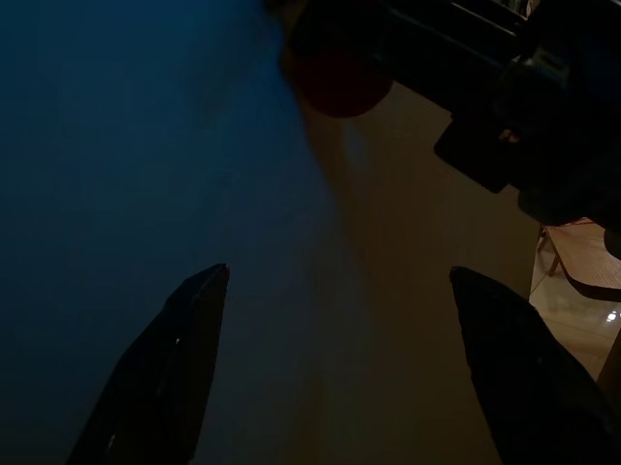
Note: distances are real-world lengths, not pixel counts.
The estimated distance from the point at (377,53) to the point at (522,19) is 45 millimeters.
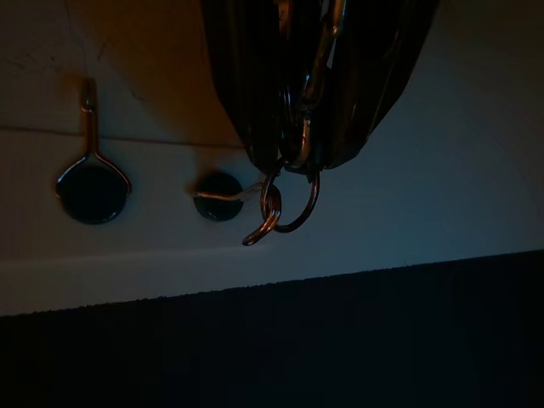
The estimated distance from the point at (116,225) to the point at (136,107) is 49 millimeters.
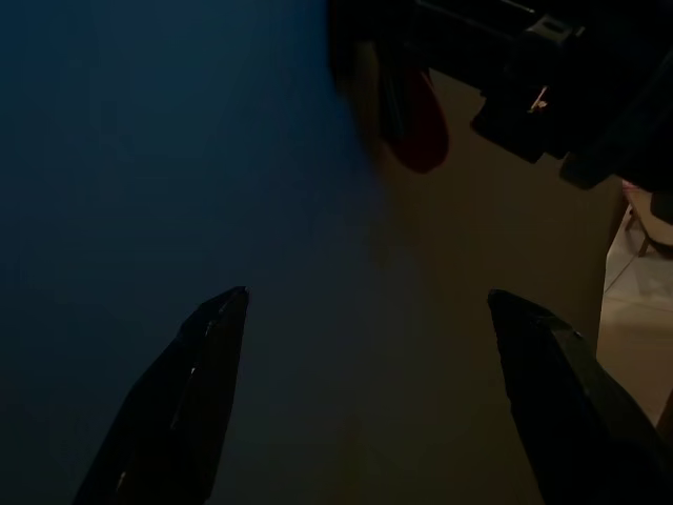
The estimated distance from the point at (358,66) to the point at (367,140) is 33 millimeters.
